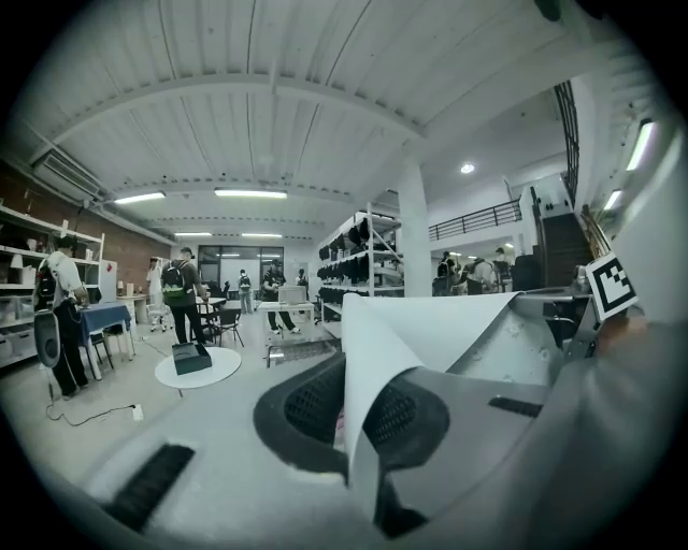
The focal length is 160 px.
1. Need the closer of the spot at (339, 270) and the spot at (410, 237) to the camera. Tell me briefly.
The spot at (410, 237), by the look of it.
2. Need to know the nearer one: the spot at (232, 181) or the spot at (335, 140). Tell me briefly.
The spot at (335, 140) is closest.
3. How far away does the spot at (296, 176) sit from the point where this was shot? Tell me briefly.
The spot at (296, 176) sits about 2.55 metres away.
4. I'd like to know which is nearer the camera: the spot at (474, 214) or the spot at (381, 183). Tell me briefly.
The spot at (381, 183), I think.
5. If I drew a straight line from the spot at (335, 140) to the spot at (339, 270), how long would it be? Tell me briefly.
I'd say 1.84 metres.
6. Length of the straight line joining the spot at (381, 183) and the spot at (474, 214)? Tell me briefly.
Close to 5.98 metres.
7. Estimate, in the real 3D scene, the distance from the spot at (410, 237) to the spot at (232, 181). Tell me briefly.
Close to 3.10 metres.
